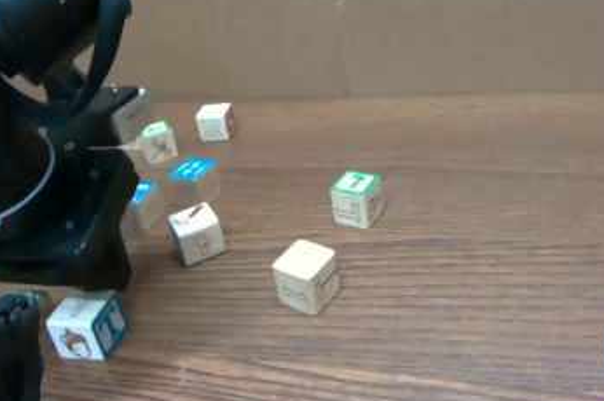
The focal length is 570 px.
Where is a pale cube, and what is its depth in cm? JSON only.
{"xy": [304, 269], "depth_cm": 34.5}
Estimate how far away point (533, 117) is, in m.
0.551
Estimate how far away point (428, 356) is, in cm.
31.3
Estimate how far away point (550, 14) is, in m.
0.562
